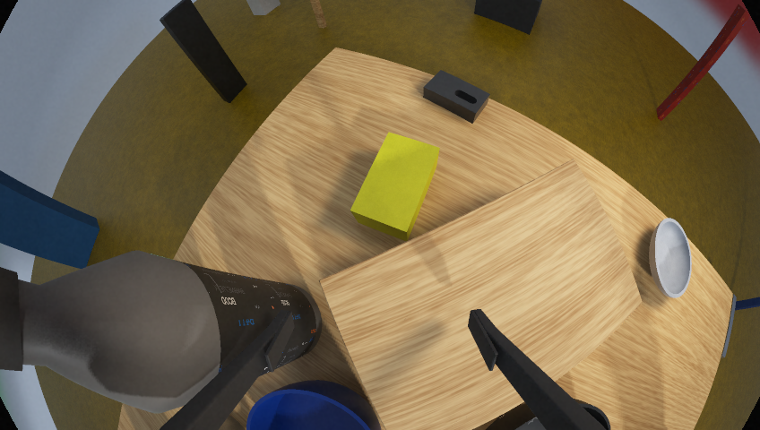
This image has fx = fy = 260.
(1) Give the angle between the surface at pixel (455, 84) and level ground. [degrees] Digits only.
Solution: 0
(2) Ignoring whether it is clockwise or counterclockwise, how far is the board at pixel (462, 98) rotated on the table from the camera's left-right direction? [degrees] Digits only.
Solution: 38
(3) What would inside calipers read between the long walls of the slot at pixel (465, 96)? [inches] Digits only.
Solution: 0.4
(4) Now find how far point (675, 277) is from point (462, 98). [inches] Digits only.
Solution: 13.3
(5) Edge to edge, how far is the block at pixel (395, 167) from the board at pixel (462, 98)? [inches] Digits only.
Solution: 2.7
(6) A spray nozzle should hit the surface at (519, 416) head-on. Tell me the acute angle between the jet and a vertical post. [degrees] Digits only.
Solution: 85
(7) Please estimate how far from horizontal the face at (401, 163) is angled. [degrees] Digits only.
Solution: 0
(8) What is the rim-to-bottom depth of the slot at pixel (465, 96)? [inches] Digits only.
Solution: 0.4
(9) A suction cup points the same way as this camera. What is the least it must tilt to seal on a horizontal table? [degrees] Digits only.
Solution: 19
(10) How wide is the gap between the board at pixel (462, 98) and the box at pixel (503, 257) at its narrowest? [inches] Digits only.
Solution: 3.8
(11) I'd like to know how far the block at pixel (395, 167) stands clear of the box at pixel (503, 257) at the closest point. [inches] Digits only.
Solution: 0.5
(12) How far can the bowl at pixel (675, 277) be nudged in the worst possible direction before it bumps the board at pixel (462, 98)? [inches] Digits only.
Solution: 9.4
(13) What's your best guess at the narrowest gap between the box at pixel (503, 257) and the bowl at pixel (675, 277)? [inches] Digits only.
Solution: 3.3
